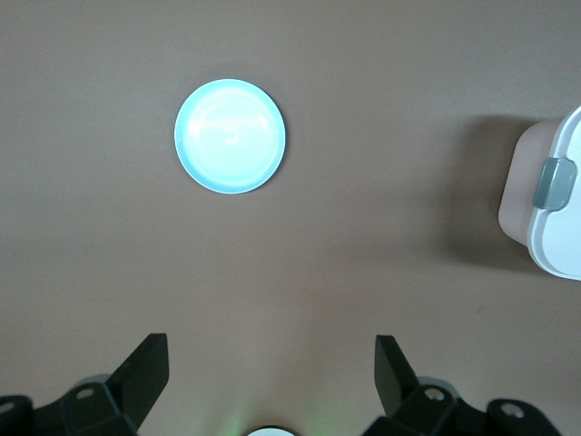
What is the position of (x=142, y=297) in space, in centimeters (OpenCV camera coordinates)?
(-28.5, 14.2, 66.1)

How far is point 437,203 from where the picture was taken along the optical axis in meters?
0.600

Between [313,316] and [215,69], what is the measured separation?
0.462 m

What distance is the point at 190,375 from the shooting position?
2.266 feet

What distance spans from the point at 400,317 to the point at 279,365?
24.9 centimetres

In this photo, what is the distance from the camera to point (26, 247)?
2.134ft

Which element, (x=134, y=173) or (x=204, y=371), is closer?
(x=134, y=173)

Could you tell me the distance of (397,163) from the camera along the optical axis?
0.590 metres

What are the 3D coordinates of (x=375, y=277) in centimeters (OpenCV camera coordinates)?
(14.7, 10.0, 63.2)

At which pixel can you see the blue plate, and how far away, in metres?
(231,136), 0.587 metres

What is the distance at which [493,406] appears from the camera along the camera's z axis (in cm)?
9.9

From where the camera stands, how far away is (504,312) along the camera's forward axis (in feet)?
2.082

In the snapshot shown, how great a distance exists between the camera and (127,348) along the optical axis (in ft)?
2.246

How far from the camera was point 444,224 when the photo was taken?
607mm

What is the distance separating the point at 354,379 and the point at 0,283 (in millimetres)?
703

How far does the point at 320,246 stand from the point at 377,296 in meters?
0.139

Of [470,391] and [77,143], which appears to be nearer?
[77,143]
